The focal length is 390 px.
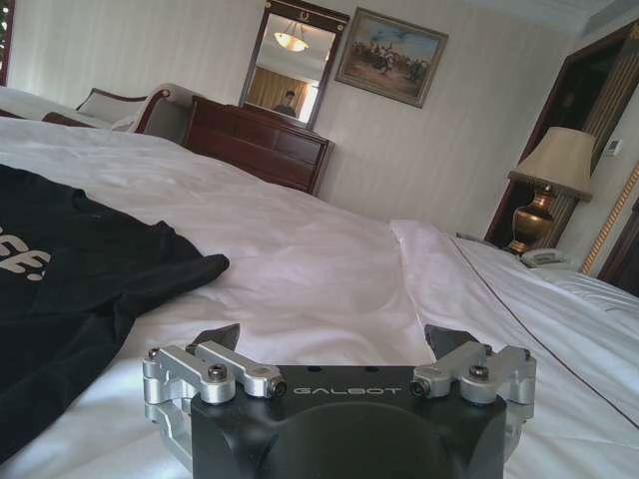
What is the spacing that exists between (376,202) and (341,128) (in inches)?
29.04

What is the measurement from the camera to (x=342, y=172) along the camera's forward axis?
3583 mm

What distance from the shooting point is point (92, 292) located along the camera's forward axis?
40.9cm

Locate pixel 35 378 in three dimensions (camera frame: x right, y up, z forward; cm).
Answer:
(-18.8, -9.2, 26.0)

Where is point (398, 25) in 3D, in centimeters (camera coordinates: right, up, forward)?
(70.3, 182.4, 325.2)

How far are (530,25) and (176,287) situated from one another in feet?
12.313

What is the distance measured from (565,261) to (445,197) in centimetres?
169.4

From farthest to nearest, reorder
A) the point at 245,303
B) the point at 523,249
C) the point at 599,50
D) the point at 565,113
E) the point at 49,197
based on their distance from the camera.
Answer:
the point at 565,113 → the point at 599,50 → the point at 523,249 → the point at 49,197 → the point at 245,303

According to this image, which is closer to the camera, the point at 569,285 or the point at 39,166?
the point at 39,166

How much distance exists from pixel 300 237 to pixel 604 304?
1002 mm

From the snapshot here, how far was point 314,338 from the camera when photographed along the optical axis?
0.424 meters

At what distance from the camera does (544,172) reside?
2.067 metres

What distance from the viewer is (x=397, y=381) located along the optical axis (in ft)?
0.455

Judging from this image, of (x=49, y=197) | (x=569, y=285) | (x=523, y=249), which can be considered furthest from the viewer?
(x=523, y=249)

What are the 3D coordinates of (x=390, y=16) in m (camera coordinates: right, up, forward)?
(0.637, 1.900, 3.253)

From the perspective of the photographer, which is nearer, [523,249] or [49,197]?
[49,197]

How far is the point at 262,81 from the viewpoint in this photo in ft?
11.397

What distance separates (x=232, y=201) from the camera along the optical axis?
40.48 inches

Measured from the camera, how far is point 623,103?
7.016 ft

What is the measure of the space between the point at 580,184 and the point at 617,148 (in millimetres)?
310

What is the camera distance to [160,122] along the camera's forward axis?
10.120ft

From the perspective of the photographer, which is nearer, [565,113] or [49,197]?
[49,197]

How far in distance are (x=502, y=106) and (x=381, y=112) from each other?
3.324ft
